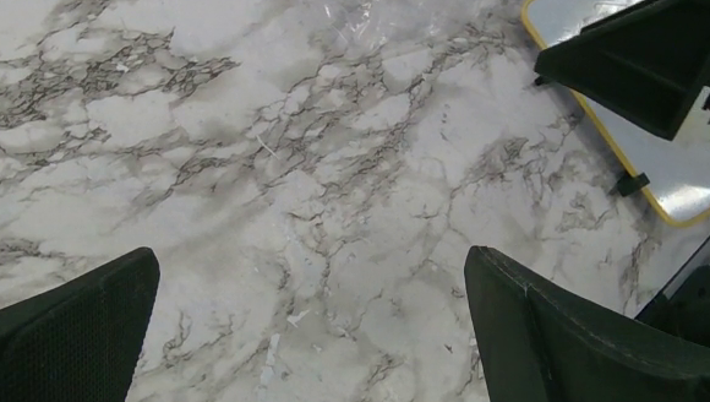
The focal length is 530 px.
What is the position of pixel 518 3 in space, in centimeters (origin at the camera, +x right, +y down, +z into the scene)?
(19.7, -23.9, 64.2)

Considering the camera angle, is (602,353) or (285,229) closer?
(602,353)

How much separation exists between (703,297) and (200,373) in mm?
534

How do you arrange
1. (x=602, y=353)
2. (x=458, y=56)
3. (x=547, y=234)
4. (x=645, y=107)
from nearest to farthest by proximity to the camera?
(x=602, y=353)
(x=645, y=107)
(x=547, y=234)
(x=458, y=56)

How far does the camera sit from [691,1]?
0.225 m

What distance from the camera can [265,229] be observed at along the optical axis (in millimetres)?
388

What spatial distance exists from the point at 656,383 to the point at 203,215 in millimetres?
338

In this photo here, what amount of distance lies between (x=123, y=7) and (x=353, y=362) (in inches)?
12.57

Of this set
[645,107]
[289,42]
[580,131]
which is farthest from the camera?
[580,131]

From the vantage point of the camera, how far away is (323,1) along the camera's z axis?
498 millimetres

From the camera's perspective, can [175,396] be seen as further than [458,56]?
No

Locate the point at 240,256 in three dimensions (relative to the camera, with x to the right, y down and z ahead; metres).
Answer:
(-0.081, 0.039, 0.373)

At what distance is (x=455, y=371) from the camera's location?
1.375 ft

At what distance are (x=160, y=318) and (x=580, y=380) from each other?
0.300 m

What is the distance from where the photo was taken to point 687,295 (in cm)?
57.7

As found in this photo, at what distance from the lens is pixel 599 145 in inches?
23.98

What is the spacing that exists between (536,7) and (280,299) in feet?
1.430

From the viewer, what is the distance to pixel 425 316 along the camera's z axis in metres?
0.424

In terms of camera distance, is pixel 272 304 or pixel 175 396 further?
pixel 272 304

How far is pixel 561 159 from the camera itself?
0.570 m

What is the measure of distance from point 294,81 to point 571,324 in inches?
15.30

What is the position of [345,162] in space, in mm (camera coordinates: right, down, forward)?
(-8, -32, 443)

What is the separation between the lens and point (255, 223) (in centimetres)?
38.7
